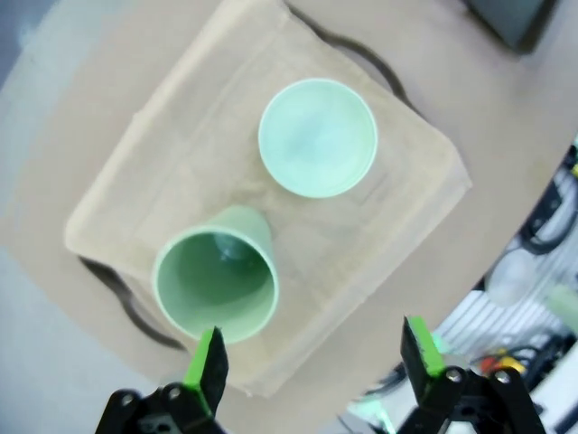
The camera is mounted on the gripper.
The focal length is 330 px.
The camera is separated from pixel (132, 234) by 36.2 cm.
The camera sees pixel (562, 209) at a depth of 53.6 cm.
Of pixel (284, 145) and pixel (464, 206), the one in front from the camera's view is pixel (284, 145).
